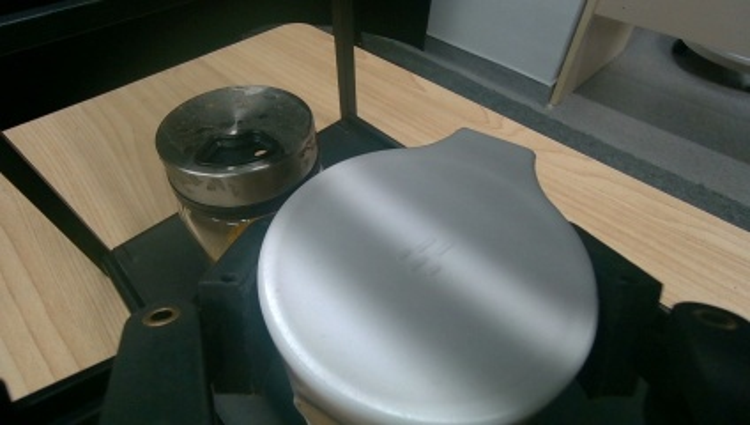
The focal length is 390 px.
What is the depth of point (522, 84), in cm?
157.4
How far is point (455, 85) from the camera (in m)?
1.630
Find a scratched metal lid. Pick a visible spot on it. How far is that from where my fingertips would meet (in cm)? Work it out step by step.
Where the fingertips would meet: at (405, 235), depth ≈ 11.2 cm
Scratched metal lid: at (428, 287), depth ≈ 7.2 cm
Ahead = object depth − fingertip depth = 7.2 − 11.2 = -4.0 cm
Right of the fingertips ≈ 0.1 cm
Down from the fingertips ≈ 0.7 cm
Total distance = √(ahead² + right² + down²) = √((-4.0)² + 0.1² + 0.7²) = 4.1 cm
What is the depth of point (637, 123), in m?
1.429
